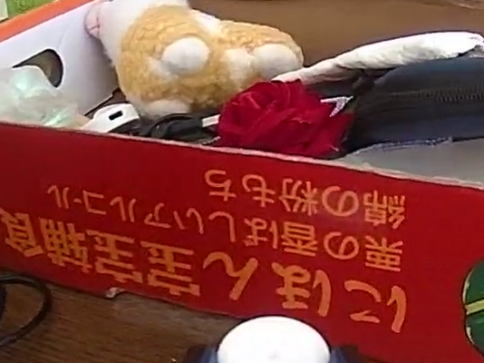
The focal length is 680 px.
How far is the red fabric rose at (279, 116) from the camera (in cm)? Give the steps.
Real span ≈ 5.0 cm
Edges: (222, 110), (349, 125)
Span in pixels = sqrt((349 - 222)^2 + (125 - 110)^2) = 128 px
Distance from the camera = focal length * real span / span in pixels = 680 * 5.0 / 128 = 26.6 cm
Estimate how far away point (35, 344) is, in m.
0.223
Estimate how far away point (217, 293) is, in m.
0.219
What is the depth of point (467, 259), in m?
0.178
